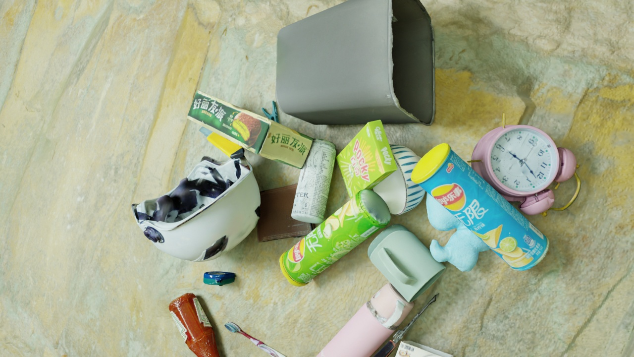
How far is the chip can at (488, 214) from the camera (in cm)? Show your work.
Edges: (423, 155), (537, 263)
Physical size parallel to the image plane ≈ 22.6 cm
Size in pixels = √((537 - 423)² + (263 - 155)²) = 157 px
Focal length ≈ 450 px
Depth = focal length · physical size / size in pixels = 450 · 22.6 / 157 = 64.8 cm
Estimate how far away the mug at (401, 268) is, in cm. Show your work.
Edges: (378, 234), (429, 287)
Physical size parallel to the image plane ≈ 11.8 cm
Size in pixels = √((429 - 378)² + (287 - 234)²) = 74 px
Depth = focal length · physical size / size in pixels = 450 · 11.8 / 74 = 71.8 cm
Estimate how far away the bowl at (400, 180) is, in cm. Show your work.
Edges: (398, 145), (398, 215)
Physical size parallel to the image plane ≈ 11.5 cm
Size in pixels = 215 - 145 = 70 px
Depth = focal length · physical size / size in pixels = 450 · 11.5 / 70 = 73.9 cm
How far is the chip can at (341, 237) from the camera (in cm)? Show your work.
Edges: (283, 274), (384, 201)
Physical size parallel to the image plane ≈ 21.4 cm
Size in pixels = √((384 - 283)² + (274 - 201)²) = 125 px
Depth = focal length · physical size / size in pixels = 450 · 21.4 / 125 = 77.0 cm
